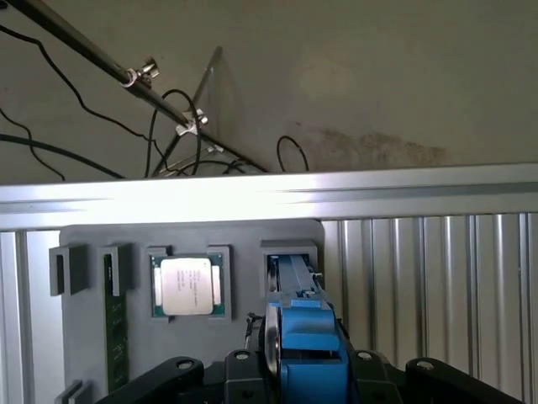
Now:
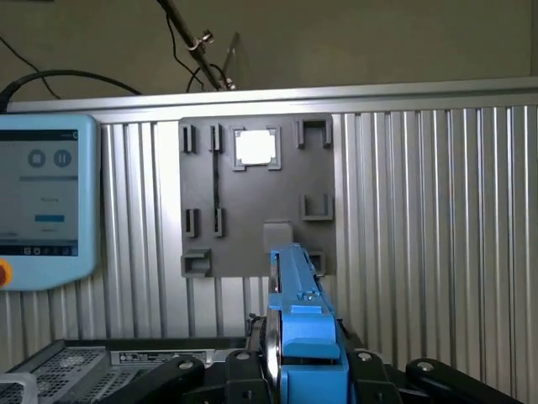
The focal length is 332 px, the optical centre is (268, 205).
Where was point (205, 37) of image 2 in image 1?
[147, 68]
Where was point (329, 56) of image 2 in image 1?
[326, 75]
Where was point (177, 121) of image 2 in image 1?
[59, 231]
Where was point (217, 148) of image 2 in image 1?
[115, 293]
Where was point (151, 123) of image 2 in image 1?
[17, 232]
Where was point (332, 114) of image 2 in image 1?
[323, 222]
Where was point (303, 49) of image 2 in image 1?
[297, 66]
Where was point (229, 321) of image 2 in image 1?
out of view
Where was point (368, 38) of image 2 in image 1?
[372, 53]
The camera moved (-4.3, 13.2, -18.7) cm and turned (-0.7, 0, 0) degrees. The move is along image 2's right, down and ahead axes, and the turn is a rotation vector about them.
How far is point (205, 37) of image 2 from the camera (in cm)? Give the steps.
In image 1: (147, 68)
Lens distortion: small
Without the rotation = (147, 68) rotated by (0.7, 0, 0) degrees = (146, 63)
Disparity in x = 146 − 205 = -59 px
Pixels from centre = 146 − 268 = -122 px
Depth = (focal length × move right − pixels from centre × move ahead) / disparity = (332 × (-4.3) − (-122) × (-18.7)) / (-59) = (-1427.6 − 2281.4) / (-59) = -3709 / (-59) = 62.9 cm
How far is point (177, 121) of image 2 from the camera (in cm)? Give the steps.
In image 1: (59, 231)
Lens distortion: small
Without the rotation = (59, 231) rotated by (0.7, 0, 0) degrees = (59, 227)
Disparity in x = 59 − 177 = -118 px
Pixels from centre = 59 − 268 = -209 px
Depth = (focal length × move right − pixels from centre × move ahead) / disparity = (332 × (-4.3) − (-209) × (-18.7)) / (-118) = (-1427.6 − 3908.3) / (-118) = -5335.9 / (-118) = 45.2 cm
